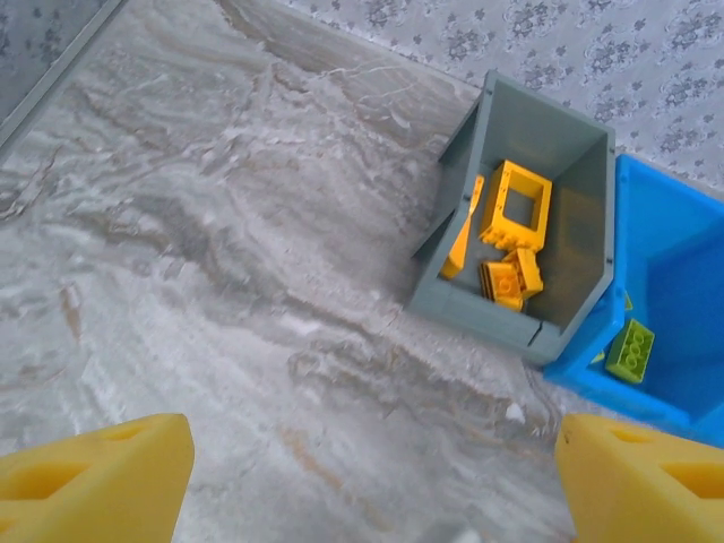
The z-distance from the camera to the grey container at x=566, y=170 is 518 mm.
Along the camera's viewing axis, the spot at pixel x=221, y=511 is 333 mm out.
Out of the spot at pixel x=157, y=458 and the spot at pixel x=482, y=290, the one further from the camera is the spot at pixel x=482, y=290.
